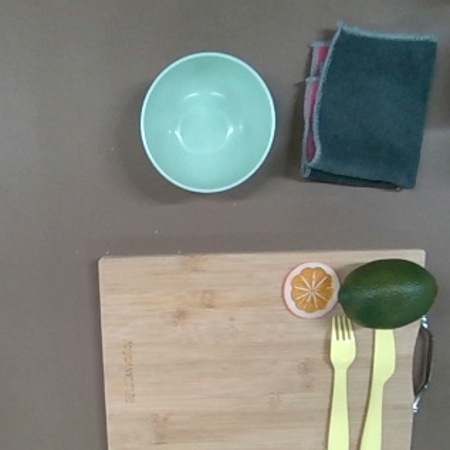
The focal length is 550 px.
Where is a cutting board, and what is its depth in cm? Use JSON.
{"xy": [232, 361], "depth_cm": 57.2}
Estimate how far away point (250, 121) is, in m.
0.510
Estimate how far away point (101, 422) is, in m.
0.604
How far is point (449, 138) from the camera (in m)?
0.537
